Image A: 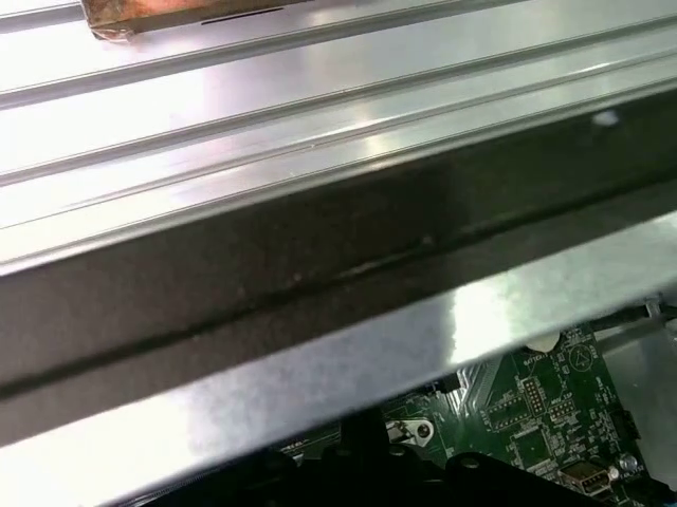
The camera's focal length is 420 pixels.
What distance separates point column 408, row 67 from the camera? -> Approx. 230 millimeters
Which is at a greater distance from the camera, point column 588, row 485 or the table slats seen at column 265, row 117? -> The table slats seen at column 265, row 117
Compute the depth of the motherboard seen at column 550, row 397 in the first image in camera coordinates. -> Approx. 192 millimeters
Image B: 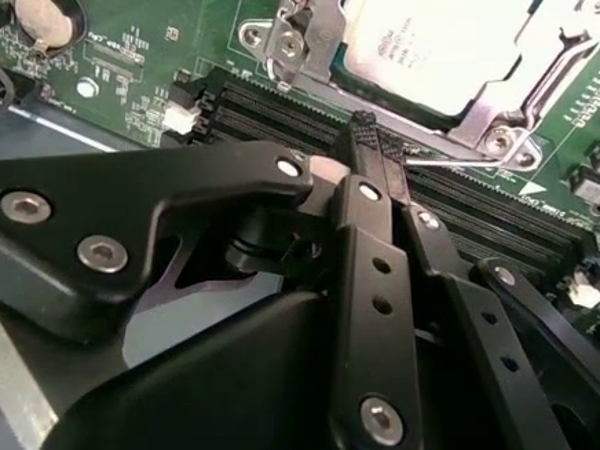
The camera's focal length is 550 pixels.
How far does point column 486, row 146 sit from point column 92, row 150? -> Approx. 140 millimeters
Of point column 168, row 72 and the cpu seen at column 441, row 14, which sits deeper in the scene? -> Point column 168, row 72
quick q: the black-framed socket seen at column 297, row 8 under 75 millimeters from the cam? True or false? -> False
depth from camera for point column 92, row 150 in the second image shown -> Approx. 204 millimeters
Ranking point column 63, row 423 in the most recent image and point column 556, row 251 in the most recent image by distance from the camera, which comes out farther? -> Point column 556, row 251 in the most recent image
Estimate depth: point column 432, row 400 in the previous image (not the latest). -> Approx. 184 millimeters
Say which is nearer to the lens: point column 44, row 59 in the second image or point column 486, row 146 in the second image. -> Point column 486, row 146 in the second image
